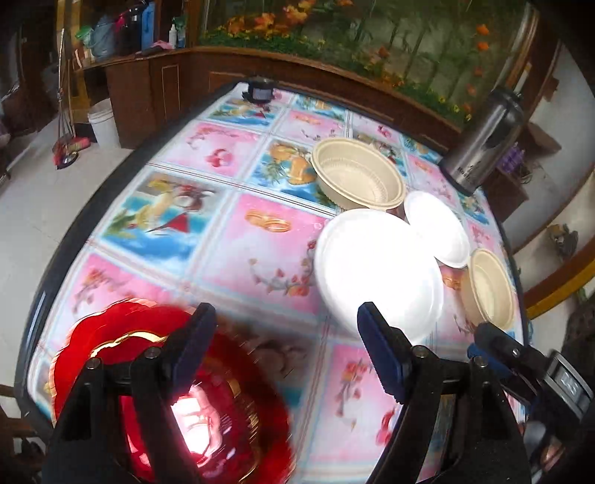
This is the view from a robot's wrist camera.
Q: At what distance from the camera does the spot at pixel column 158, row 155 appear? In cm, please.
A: approximately 30.4 centimeters
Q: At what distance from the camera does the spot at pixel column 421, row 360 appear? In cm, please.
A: approximately 6.6 centimeters
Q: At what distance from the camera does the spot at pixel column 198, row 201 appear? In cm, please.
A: approximately 27.0 centimeters
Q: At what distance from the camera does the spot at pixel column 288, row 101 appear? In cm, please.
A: approximately 48.3 centimeters
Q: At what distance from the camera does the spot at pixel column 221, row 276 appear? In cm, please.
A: approximately 22.6 centimeters
